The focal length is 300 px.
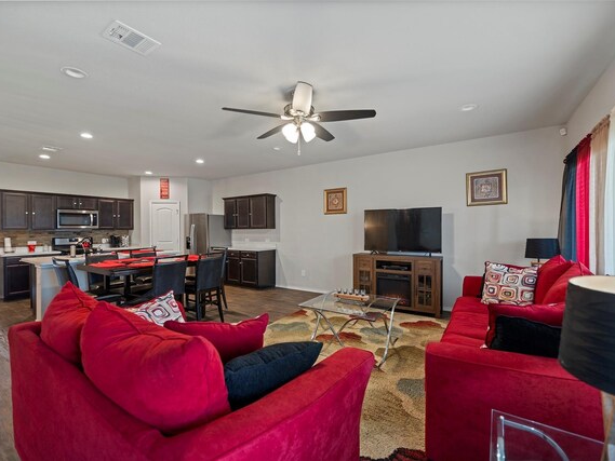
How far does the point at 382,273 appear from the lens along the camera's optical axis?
4.85 meters

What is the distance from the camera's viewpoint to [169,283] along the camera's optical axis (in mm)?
3586

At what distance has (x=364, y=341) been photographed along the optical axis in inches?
132

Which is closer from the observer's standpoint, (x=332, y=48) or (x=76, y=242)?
(x=332, y=48)

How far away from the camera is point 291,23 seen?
1.94 m

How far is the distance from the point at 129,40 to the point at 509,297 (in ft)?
12.6

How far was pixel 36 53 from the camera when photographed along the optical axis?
2.18 m

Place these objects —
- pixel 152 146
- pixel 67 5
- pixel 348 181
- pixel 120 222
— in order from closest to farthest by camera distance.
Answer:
1. pixel 67 5
2. pixel 152 146
3. pixel 348 181
4. pixel 120 222

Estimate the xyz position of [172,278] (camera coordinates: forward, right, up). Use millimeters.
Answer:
(3615, -1623, -570)

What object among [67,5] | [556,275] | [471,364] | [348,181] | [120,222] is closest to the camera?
[471,364]

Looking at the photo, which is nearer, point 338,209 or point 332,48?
point 332,48

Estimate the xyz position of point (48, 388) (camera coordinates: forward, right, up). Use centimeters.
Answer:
(122, -106, -64)

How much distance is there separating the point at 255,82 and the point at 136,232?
6.26 metres

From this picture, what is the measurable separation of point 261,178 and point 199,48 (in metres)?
4.79

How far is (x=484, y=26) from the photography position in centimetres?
200

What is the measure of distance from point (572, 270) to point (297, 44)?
2.55 metres

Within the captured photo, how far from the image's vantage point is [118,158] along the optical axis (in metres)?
5.38

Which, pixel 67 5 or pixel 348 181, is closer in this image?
pixel 67 5

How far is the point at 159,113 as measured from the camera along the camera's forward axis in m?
3.37

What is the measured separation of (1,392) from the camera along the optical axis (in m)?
2.38

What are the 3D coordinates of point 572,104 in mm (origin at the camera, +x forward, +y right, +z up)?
(3287, 2804, 1341)

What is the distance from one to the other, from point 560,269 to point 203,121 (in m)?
3.84

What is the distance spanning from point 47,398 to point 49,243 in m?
6.90
